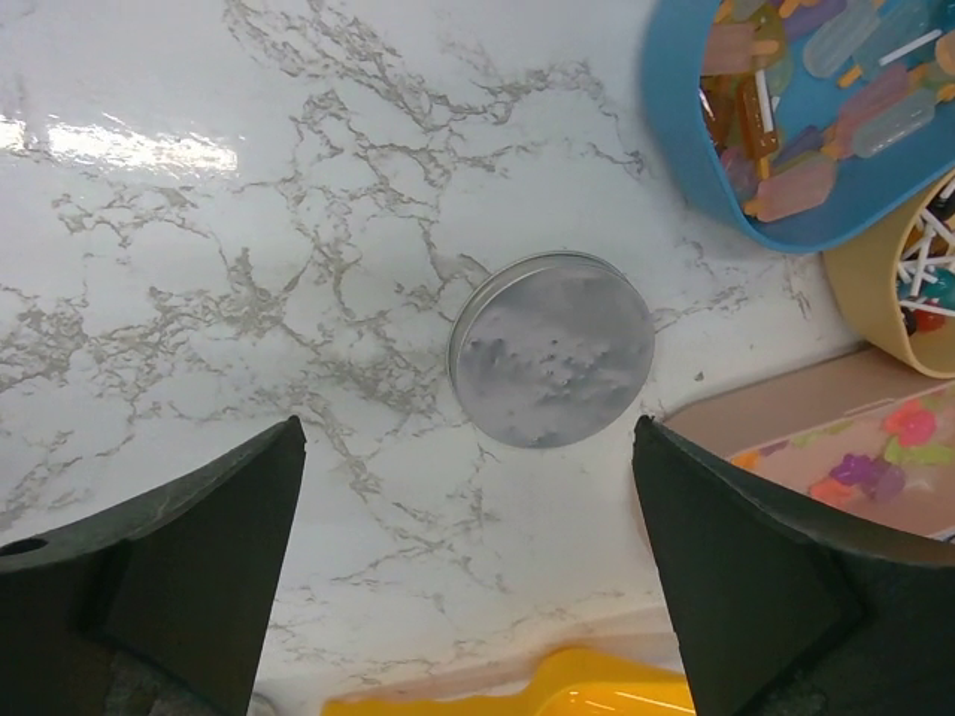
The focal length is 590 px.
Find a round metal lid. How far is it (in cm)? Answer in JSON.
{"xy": [552, 339], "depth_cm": 24.2}
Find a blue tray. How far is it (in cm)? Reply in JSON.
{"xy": [873, 185], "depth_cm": 20.8}
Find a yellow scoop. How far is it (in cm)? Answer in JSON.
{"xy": [578, 682], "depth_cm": 30.8}
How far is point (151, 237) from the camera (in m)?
0.194
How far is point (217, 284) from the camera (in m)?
0.205
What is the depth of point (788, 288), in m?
0.258
